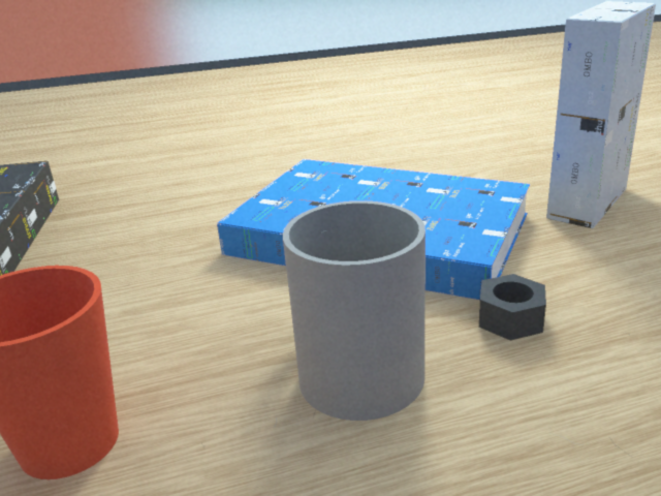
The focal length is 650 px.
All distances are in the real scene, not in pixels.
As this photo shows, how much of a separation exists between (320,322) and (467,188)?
0.821 ft

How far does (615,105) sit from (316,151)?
1.055 feet

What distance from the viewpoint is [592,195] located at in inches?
19.05

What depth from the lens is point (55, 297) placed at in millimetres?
324

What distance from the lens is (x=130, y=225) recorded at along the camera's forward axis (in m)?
0.556

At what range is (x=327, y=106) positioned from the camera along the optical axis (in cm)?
84.2

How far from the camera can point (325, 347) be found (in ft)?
1.026

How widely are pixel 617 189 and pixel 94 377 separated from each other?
42.8 cm

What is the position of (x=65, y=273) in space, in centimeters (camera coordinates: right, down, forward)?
(-12.6, 1.2, 31.9)

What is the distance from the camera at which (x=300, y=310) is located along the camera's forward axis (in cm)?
31.5

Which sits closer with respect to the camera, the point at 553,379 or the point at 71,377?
the point at 71,377

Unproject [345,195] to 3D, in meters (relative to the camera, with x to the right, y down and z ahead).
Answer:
(0.012, -0.042, 0.516)

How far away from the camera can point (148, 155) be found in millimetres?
713

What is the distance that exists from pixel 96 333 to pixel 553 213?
0.361 meters

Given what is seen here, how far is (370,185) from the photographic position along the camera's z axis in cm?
53.2

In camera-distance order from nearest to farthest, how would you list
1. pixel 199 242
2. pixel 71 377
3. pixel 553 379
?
pixel 71 377
pixel 553 379
pixel 199 242

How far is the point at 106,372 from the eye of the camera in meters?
0.310

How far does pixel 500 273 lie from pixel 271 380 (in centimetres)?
18.1

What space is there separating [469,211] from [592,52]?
0.139m

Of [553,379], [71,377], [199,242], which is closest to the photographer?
[71,377]

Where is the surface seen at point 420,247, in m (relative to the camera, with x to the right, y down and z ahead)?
(0.043, 0.000, 0.304)

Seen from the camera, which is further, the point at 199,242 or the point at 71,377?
the point at 199,242
